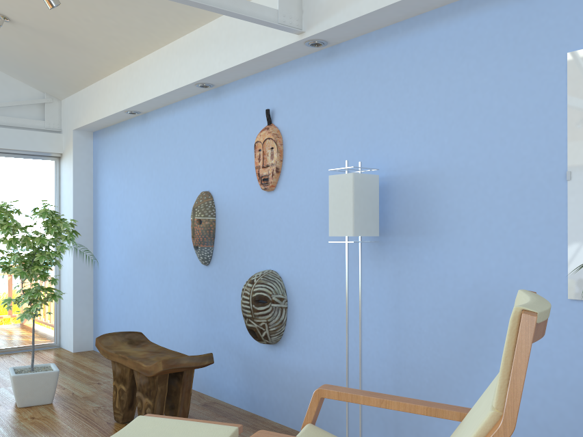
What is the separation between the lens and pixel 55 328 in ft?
20.8

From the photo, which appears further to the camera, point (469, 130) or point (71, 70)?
point (71, 70)

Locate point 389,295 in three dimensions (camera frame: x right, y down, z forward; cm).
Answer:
(49, 38, 300)

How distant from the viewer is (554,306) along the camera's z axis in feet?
7.59

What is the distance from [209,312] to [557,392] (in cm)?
264

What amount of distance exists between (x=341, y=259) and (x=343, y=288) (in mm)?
155

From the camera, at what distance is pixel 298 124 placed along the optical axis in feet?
11.8

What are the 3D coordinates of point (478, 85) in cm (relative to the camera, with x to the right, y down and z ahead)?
(81, -58, 261)

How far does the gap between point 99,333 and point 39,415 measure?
212 cm

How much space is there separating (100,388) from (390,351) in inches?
102

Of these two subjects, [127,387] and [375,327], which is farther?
[127,387]

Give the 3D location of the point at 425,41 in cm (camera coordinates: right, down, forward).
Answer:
(63, -83, 285)

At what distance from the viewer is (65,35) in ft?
16.0

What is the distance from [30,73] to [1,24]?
1.05 meters

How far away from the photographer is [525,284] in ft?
7.92

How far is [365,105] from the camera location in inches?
124

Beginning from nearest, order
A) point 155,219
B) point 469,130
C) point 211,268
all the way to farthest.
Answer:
point 469,130
point 211,268
point 155,219

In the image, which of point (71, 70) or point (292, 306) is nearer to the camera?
point (292, 306)

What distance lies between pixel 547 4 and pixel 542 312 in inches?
56.6

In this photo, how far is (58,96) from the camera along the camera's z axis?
6293mm

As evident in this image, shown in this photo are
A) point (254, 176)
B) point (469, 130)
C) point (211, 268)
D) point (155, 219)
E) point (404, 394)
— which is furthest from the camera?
point (155, 219)

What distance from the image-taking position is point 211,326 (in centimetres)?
434

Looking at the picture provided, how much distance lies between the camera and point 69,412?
3981mm
